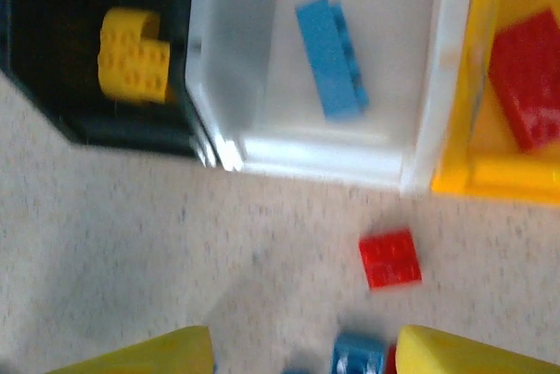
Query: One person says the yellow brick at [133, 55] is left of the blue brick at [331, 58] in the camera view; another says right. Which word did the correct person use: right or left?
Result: left
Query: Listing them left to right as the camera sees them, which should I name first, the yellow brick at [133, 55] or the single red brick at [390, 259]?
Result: the yellow brick
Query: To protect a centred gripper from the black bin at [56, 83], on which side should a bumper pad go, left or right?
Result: left
